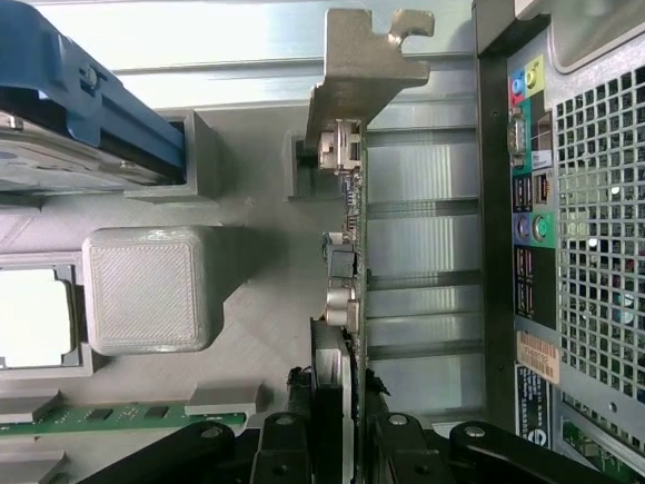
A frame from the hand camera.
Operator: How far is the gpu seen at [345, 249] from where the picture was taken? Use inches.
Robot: 5.6 in.
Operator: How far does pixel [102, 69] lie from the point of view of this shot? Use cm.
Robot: 12.0 cm.
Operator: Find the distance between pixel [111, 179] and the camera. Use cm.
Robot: 17.4 cm.
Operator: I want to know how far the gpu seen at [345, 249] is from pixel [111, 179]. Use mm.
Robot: 101 mm.
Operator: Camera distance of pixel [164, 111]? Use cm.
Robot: 22.7 cm.
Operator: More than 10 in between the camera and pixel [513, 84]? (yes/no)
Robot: No.
